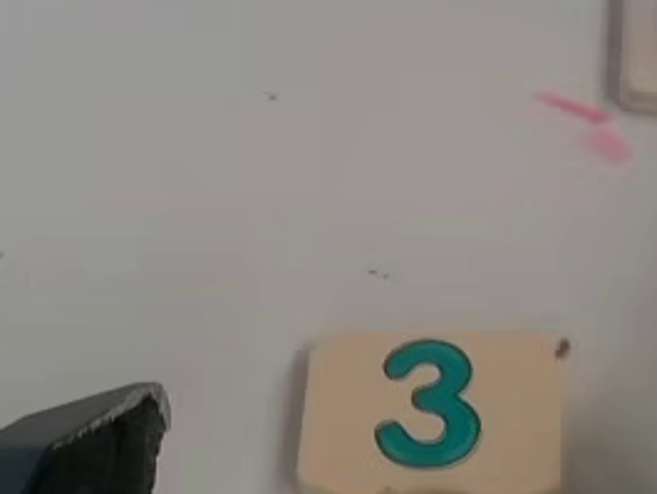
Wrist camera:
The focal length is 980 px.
(1) the depth at the spot at (117, 472) in cm? Roughly is fine. Write numbers in words.
Solution: Nine centimetres
(2) Distance from the spot at (350, 415) to the spot at (117, 472) in cm? Roughly is fine. Write numbers in words.
Solution: Five centimetres
(3) Tell me the distance from the camera to the spot at (412, 477). Use cm. Roughly is fine. Write numbers in words.
Solution: Thirteen centimetres
(4) Depth estimate for the spot at (350, 415), please. Use cm. Roughly is fine. Write numbers in words.
Solution: Thirteen centimetres
